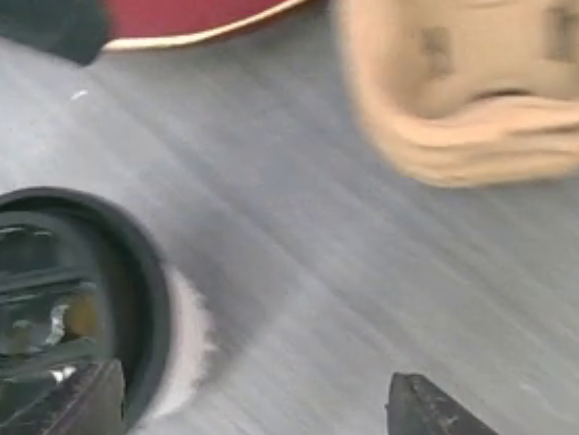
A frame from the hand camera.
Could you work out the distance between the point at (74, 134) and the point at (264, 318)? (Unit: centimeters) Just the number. 12.6
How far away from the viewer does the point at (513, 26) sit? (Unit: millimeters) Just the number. 322
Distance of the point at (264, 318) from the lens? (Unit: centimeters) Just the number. 35.3
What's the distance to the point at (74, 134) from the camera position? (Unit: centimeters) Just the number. 38.6
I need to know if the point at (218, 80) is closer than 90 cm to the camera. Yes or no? Yes
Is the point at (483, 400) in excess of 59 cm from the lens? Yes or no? No
